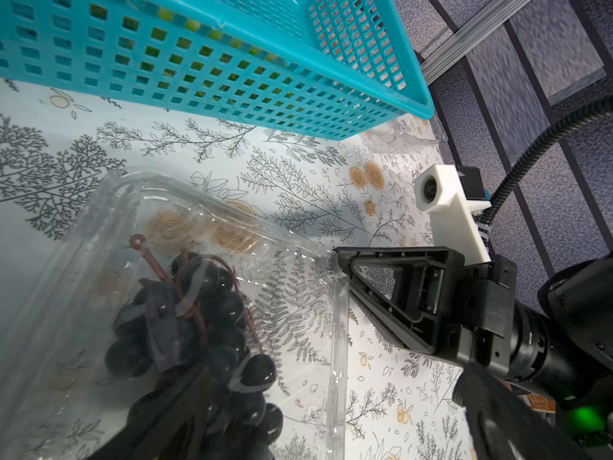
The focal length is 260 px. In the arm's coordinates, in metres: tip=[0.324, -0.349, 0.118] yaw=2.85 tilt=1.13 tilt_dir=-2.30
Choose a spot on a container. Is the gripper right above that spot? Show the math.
Container: at (61, 395)
Spot straight below the gripper: (226, 376)
Gap right in the image: about -0.073 m
Gap up in the image: about -0.007 m
Image right, in the arm's axes = (cos(yaw), sin(yaw)) = (cos(2.85), sin(2.85)) = (-0.958, 0.287)
Image up, in the arm's axes = (-sin(yaw), cos(yaw)) = (-0.287, -0.958)
Move = gap right * image right + gap up * image up = -0.073 * (-0.958, 0.287) + (-0.007) * (-0.287, -0.958) = (0.072, -0.014) m
New position = tip + move = (0.324, -0.349) + (0.072, -0.014) = (0.396, -0.363) m
Length of the move = sqrt(0.072^2 + (-0.014)^2) = 0.073 m
Lined up (within 0.02 m)? 0.073 >= 0.02, so no
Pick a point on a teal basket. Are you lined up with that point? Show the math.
Teal basket: at (309, 68)
Spot straight below the gripper: (226, 376)
Gap right in the image: about -0.023 m (measured parallel to the ground, though from here the point appears right of the landing spot)
Gap up in the image: about 0.141 m
Image right, in the arm's axes = (cos(yaw), sin(yaw)) = (cos(2.85), sin(2.85)) = (-0.958, 0.287)
Image up, in the arm's axes = (-sin(yaw), cos(yaw)) = (-0.287, -0.958)
Move = gap right * image right + gap up * image up = -0.023 * (-0.958, 0.287) + 0.141 * (-0.287, -0.958) = (-0.018, -0.142) m
New position = tip + move = (0.324, -0.349) + (-0.018, -0.142) = (0.306, -0.491) m
Length of the move = sqrt((-0.018)^2 + (-0.142)^2) = 0.143 m
Lined up (within 0.02 m)? 0.143 >= 0.02, so no
